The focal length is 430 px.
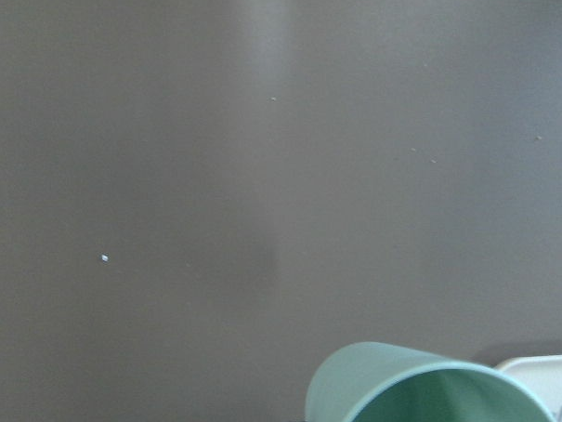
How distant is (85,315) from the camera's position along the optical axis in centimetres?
28.2

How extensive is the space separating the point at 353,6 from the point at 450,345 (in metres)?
0.26

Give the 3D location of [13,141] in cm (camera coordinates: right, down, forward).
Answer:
(-17.8, -4.6, 28.8)

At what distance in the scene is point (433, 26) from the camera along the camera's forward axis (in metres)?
0.33

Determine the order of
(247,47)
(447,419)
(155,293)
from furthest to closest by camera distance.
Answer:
(247,47)
(155,293)
(447,419)

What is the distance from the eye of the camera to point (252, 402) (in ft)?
0.94

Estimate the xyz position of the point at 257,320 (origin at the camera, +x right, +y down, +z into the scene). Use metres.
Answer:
(-0.016, 0.074, 0.293)

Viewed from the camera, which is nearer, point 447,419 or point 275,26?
point 447,419

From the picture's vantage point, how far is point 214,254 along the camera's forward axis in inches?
11.58

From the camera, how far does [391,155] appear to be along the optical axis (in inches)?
12.33

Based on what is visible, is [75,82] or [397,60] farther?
[397,60]

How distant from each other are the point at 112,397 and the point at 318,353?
0.14 meters

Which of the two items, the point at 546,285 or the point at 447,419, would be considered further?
the point at 546,285

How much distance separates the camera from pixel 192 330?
0.29 meters

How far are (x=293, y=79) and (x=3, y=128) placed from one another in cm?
19.9

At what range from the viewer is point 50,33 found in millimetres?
297

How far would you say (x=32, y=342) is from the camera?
277 mm

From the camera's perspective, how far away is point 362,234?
1.003ft

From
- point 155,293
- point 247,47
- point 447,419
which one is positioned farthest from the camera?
point 247,47

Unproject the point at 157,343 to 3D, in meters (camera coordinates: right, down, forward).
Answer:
(-0.082, 0.088, 0.285)

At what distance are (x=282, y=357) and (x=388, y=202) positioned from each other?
0.13 m

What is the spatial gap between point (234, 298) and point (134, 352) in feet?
0.24

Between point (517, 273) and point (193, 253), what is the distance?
0.769 ft
